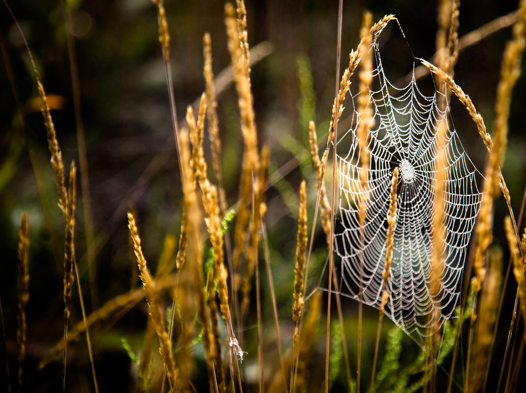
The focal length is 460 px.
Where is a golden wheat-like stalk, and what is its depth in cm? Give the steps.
Pixel: (22, 291)
Opposite edges: (21, 389), (24, 213)
Apparent size = sqrt((24 - 21)^2 + (389 - 213)^2) = 176 px
Actual size: about 14.0 cm
Depth = focal length * actual size / apparent size = 460 * 14.0 / 176 = 36.6 cm
